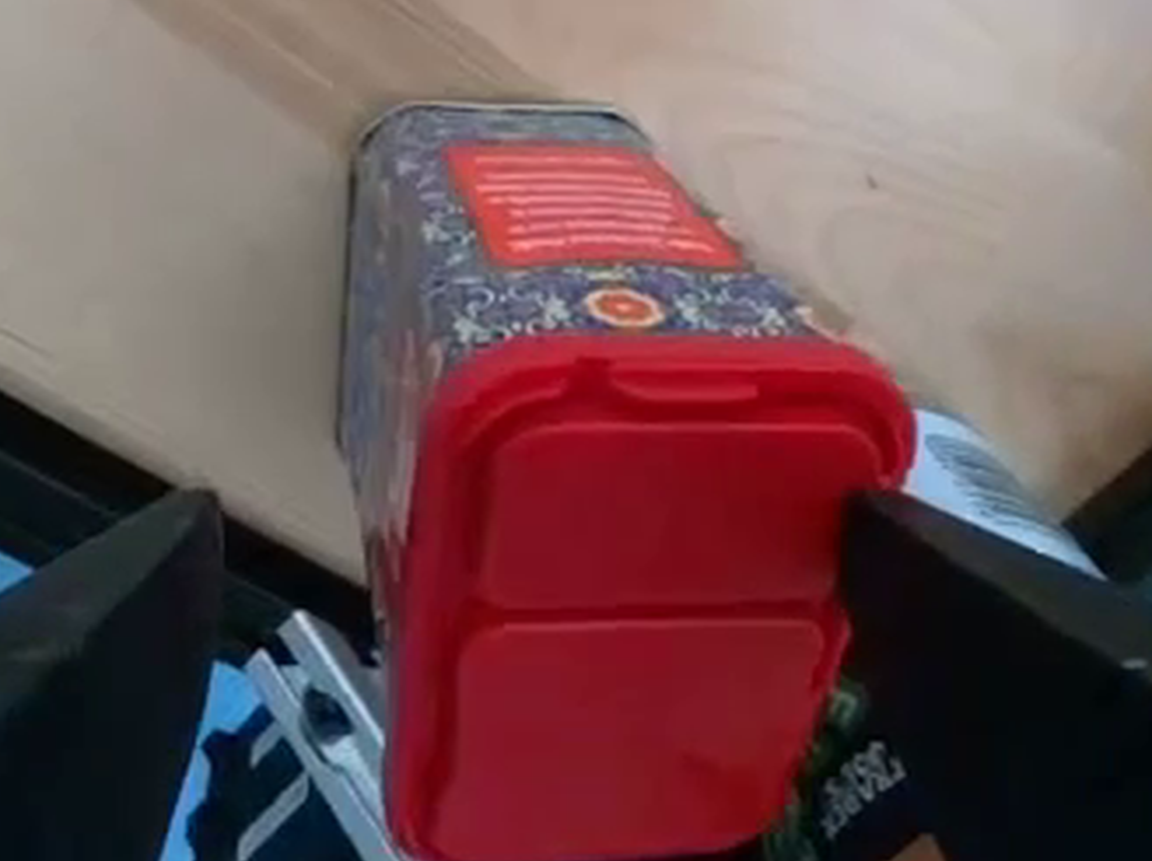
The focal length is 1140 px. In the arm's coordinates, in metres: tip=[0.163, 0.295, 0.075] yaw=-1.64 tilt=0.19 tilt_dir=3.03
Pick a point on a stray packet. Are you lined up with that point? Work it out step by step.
Stray packet: at (607, 502)
Spot straight below the gripper: (561, 541)
Error right in the image: about 0.004 m
Error up in the image: about 0.006 m
Image right, in the arm's axes = (cos(yaw), sin(yaw)) = (cos(-1.64), sin(-1.64)) = (-0.069, -0.998)
Image up, in the arm's axes = (-sin(yaw), cos(yaw)) = (0.998, -0.069)
Move = error right * image right + error up * image up = 0.004 * (-0.069, -0.998) + 0.006 * (0.998, -0.069) = (0.006, -0.004) m
Target = tip + move = (0.163, 0.295) + (0.006, -0.004) = (0.169, 0.291) m
Length of the move = sqrt(0.006^2 + (-0.004)^2) = 0.007 m
Lined up (within 0.02 m)? 0.007 < 0.02, so yes
